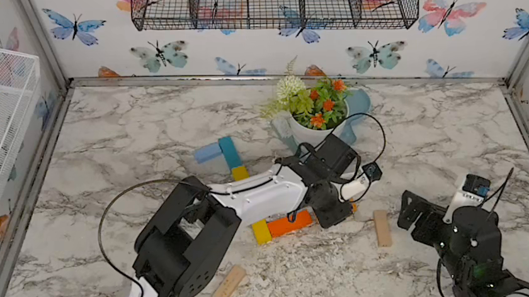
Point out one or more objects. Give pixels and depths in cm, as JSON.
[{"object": "artificial green orange plant", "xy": [323, 105], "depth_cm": 98.4}]
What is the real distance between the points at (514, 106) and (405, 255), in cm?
58.4
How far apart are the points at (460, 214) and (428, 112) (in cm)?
51.6
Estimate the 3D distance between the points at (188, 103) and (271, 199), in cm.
59.6
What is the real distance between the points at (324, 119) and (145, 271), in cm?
51.6
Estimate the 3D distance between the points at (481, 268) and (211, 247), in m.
0.399
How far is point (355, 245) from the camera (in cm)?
95.2
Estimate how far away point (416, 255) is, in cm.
93.7
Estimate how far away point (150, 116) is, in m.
1.172
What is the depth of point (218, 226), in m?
0.557
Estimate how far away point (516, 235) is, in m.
0.969
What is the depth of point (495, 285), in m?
0.677
